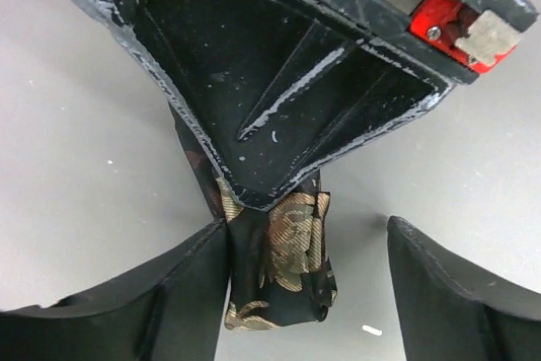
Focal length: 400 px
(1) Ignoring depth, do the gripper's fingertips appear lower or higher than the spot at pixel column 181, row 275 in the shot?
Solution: higher
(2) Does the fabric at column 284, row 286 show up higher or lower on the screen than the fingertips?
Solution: lower
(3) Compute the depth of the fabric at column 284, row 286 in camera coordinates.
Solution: 0.129 m
